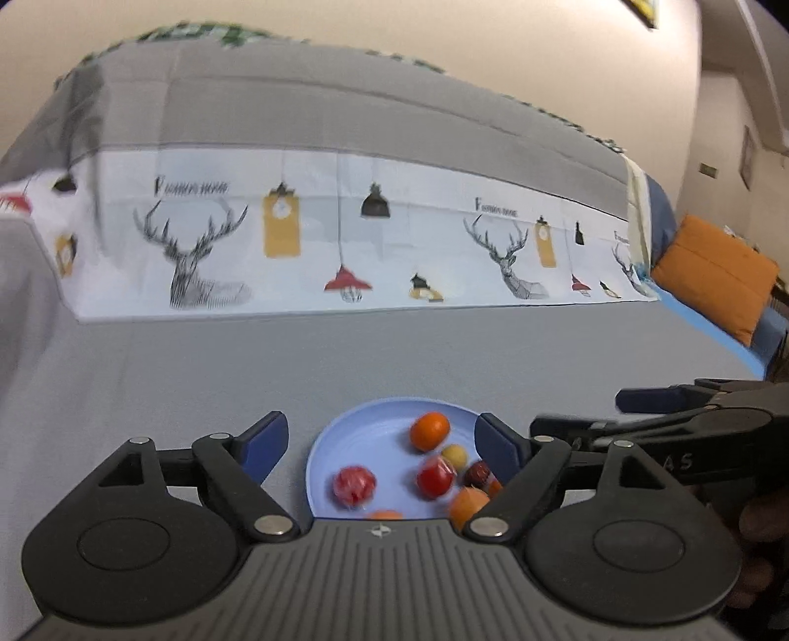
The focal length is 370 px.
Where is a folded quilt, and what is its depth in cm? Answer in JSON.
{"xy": [345, 236], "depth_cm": 61.7}
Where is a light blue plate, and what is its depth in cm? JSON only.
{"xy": [359, 439], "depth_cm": 31.4}
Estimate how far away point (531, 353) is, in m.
0.53
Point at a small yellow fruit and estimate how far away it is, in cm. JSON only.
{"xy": [455, 455], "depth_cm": 29.6}
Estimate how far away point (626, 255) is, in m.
1.05
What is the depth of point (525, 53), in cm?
82.4
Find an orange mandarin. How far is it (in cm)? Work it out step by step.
Location: (430, 430)
Opposite edges: (413, 446), (444, 415)
Size in pixels = sqrt((444 - 413)**2 + (446 - 415)**2) = 44 px
Actual size ~ 3.9 cm
Depth = focal length * actual size / size in pixels = 370 * 3.9 / 44 = 32.8 cm
